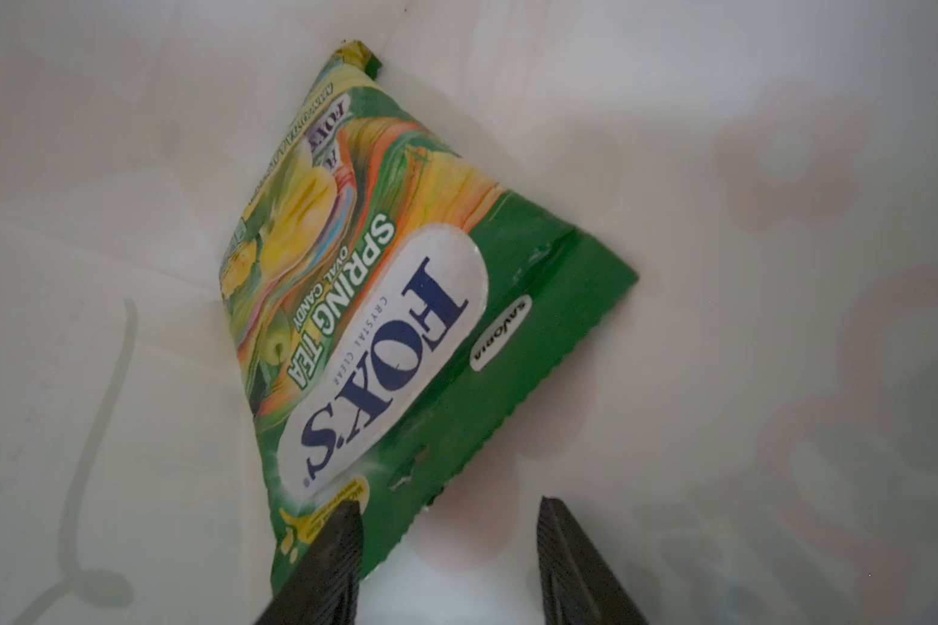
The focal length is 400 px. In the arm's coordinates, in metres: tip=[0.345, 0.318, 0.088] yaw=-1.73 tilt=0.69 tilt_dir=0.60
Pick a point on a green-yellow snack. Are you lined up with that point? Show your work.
Green-yellow snack: pixel (379, 304)
Going straight down, the gripper lands at: (467, 500)
Error right in the picture: about -0.033 m
Error up in the picture: about 0.046 m
Picture right, in the arm's axes = (cos(yaw), sin(yaw)) = (cos(-1.73), sin(-1.73)) = (-0.159, -0.987)
Picture up, in the arm's axes = (-sin(yaw), cos(yaw)) = (0.987, -0.159)
Move = error right * picture right + error up * picture up = -0.033 * (-0.159, -0.987) + 0.046 * (0.987, -0.159) = (0.051, 0.025) m
Goal = tip + move = (0.345, 0.318) + (0.051, 0.025) = (0.396, 0.343) m
Length of the move = sqrt(0.051^2 + 0.025^2) = 0.057 m
Lined up (within 0.02 m)? 0.057 >= 0.02, so no
